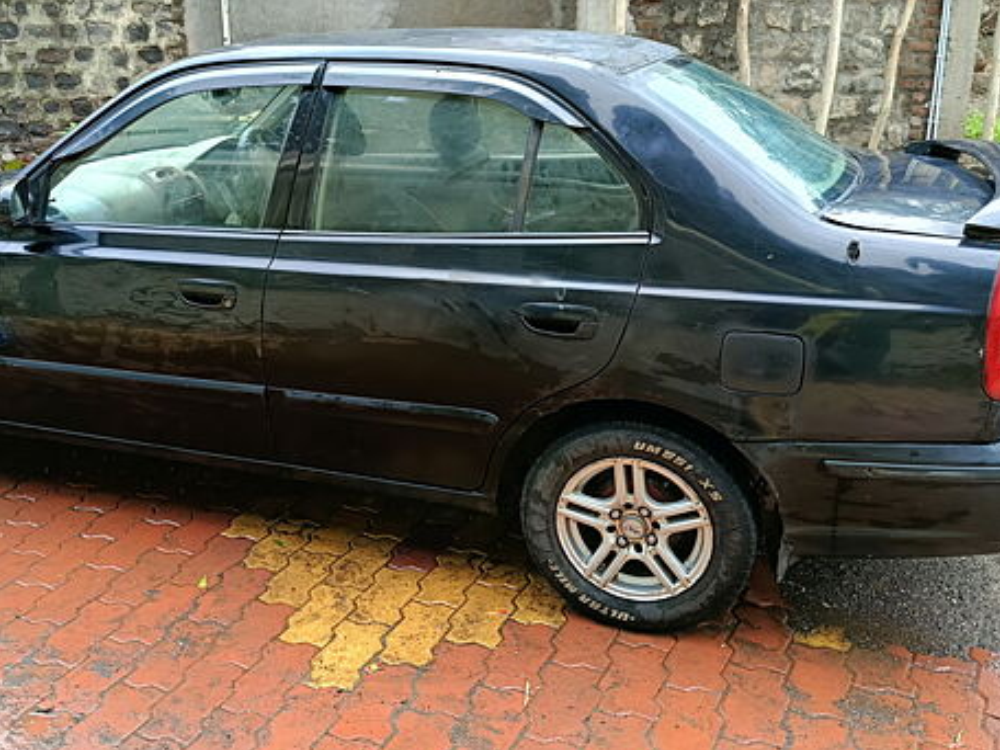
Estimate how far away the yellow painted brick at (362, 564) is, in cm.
352.0
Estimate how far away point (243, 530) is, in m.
3.77
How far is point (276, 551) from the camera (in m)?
3.61
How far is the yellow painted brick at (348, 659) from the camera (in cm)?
305.3
